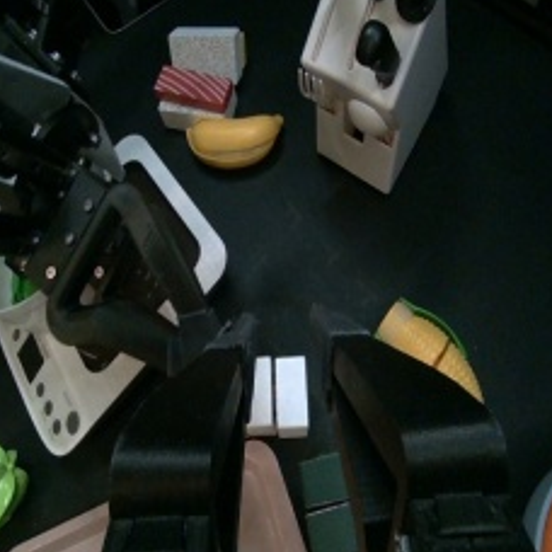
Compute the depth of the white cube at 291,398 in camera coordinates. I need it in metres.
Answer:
From where the picture was taken, the white cube at 291,398 is about 0.243 m away.
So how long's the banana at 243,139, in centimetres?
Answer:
Taking its longest dimension, the banana at 243,139 measures about 7.9 cm.
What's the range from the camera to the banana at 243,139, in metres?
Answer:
The banana at 243,139 is at a depth of 0.333 m.
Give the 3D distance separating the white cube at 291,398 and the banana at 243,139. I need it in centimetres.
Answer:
The segment joining the white cube at 291,398 and the banana at 243,139 has a length of 17.8 cm.
